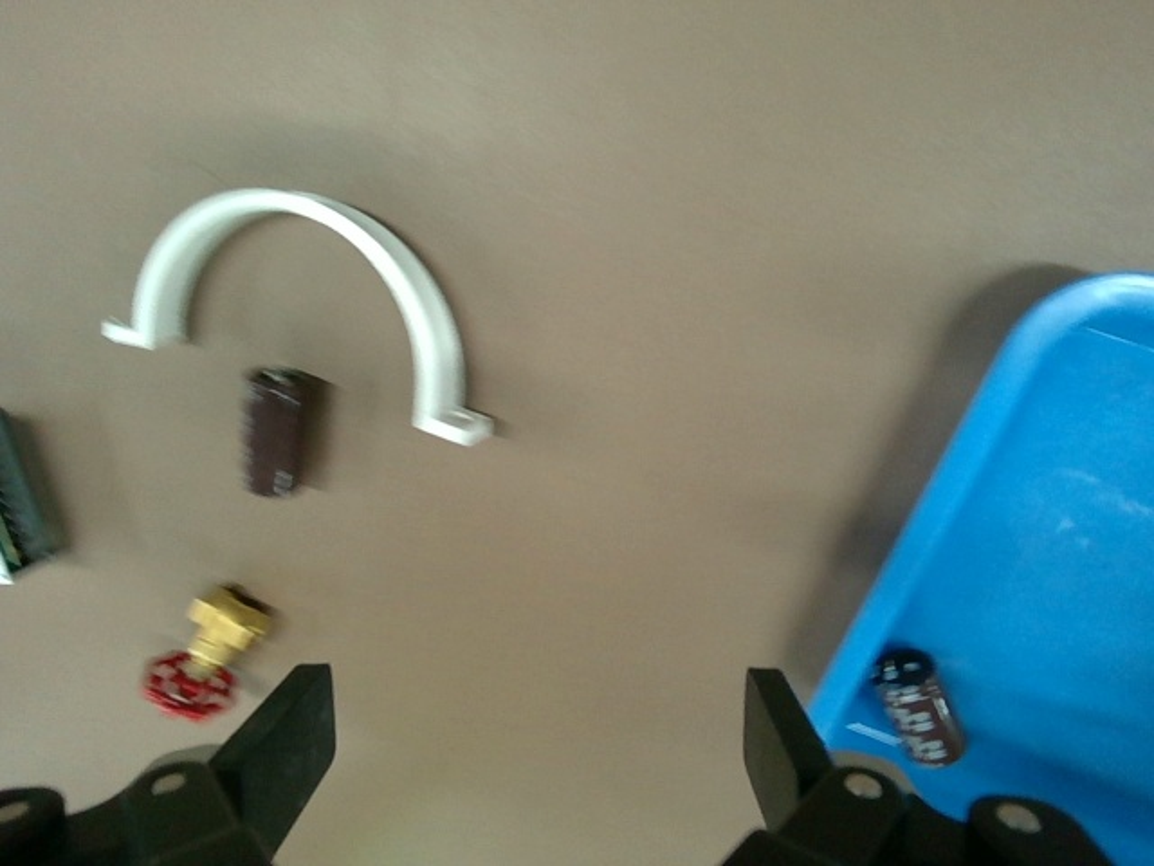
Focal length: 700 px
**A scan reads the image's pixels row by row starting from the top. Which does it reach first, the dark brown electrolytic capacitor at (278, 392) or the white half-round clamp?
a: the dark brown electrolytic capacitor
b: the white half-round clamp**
b

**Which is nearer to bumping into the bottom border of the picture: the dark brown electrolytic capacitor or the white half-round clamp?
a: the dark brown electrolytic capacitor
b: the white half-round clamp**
a

